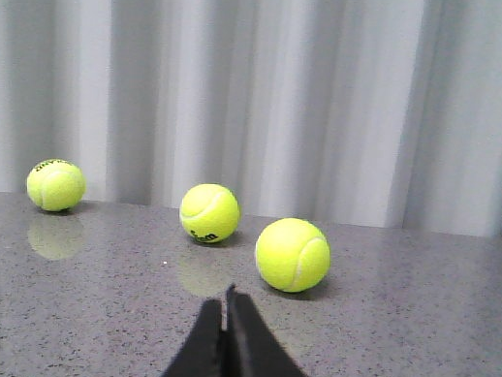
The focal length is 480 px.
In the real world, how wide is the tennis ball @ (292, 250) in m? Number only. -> 0.065
